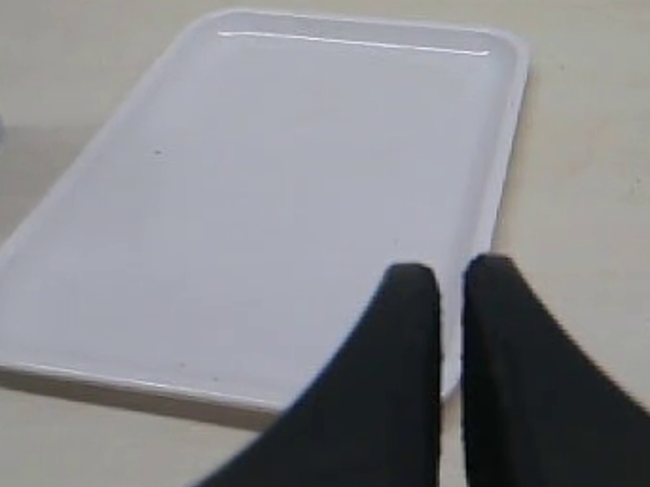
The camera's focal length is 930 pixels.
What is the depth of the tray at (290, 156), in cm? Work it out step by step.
Real size ≈ 19.9 cm
Edge pixels: (64, 173), (489, 238)
Apparent size = √((489 - 64)² + (238 - 173)²) = 430 px
Distance = focal length · real size / apparent size = 930 · 19.9 / 430 = 43.0 cm
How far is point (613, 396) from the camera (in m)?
0.081
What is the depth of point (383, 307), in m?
0.100
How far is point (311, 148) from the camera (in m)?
0.452
